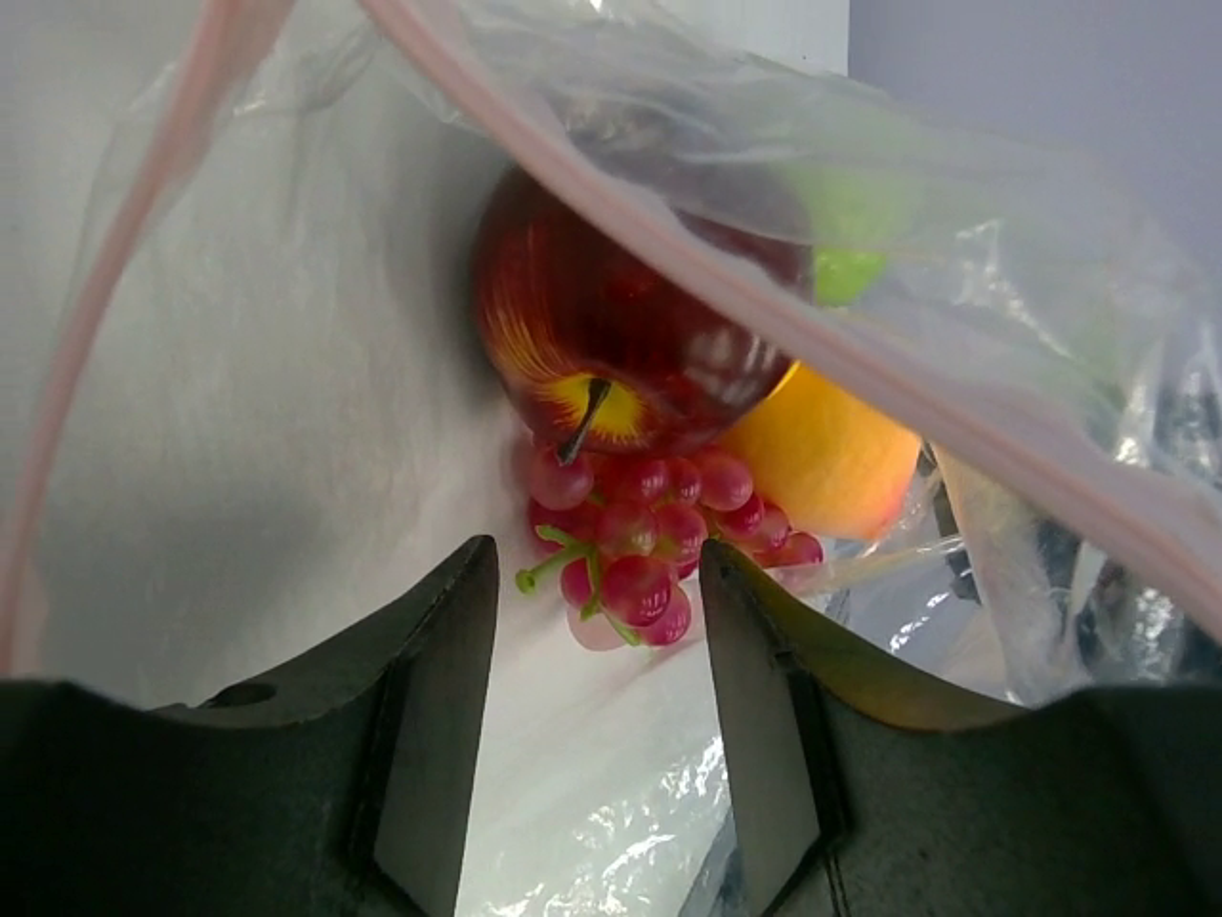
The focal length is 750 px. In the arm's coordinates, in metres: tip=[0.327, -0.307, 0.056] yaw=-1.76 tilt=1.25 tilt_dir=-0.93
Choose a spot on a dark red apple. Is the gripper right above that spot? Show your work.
Dark red apple: at (611, 325)
Going straight down, the gripper lands at: (412, 538)
Gap right in the image ~ 0.008 m
Gap up in the image ~ 0.048 m
Image right, in the arm's axes = (cos(yaw), sin(yaw)) = (cos(-1.76), sin(-1.76)) = (-0.188, -0.982)
Image up, in the arm's axes = (-sin(yaw), cos(yaw)) = (0.982, -0.188)
Move = gap right * image right + gap up * image up = 0.008 * (-0.188, -0.982) + 0.048 * (0.982, -0.188) = (0.046, -0.017) m
Target = tip + move = (0.327, -0.307) + (0.046, -0.017) = (0.373, -0.324) m
Distance to move = sqrt(0.046**2 + (-0.017)**2) = 0.049 m
Lined up (within 0.02 m)? 0.049 >= 0.02, so no
